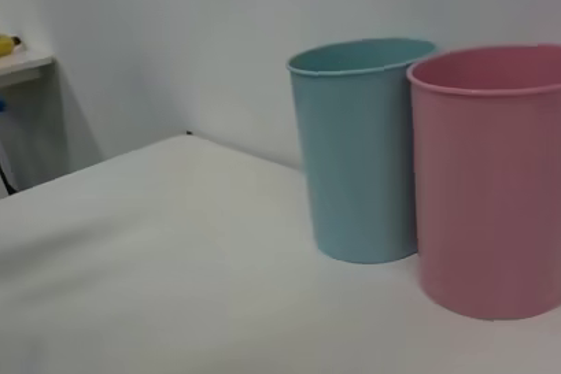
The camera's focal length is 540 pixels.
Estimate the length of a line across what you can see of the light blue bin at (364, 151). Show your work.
Real size ≈ 26.7 cm
Opposite edges: (359, 40), (389, 261)
Size in pixels = √((389 - 359)² + (261 - 40)²) = 223 px
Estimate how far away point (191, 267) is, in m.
0.68
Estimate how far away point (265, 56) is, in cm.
85.4
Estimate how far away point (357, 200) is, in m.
0.59
